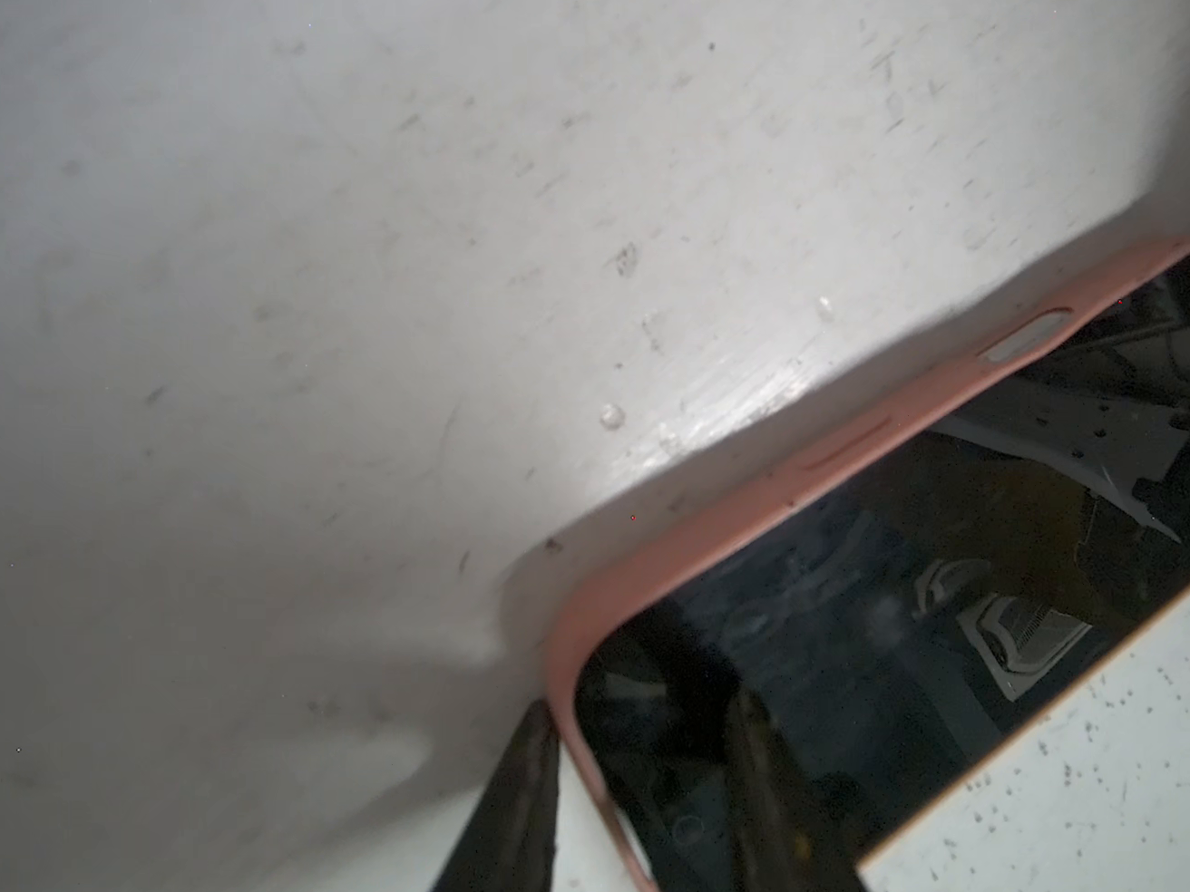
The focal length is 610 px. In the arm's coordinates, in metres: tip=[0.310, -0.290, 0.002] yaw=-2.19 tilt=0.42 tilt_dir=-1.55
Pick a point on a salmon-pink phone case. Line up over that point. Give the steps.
Salmon-pink phone case: at (687, 551)
Spot straight below the gripper: (634, 728)
Gap right in the image ≈ 0.006 m
Gap up in the image ≈ 0.029 m
Image right, in the arm's axes = (cos(yaw), sin(yaw)) = (cos(-2.19), sin(-2.19)) = (-0.580, -0.814)
Image up, in the arm's axes = (-sin(yaw), cos(yaw)) = (0.814, -0.580)
Move = gap right × image right + gap up × image up = 0.006 × (-0.580, -0.814) + 0.029 × (0.814, -0.580) = (0.020, -0.022) m
New position = tip + move = (0.310, -0.290) + (0.020, -0.022) = (0.330, -0.312) m
Length of the move = √(0.020² + (-0.022)²) = 0.030 m
Lined up already (within 0.02 m)? 0.030 ≥ 0.02, so no
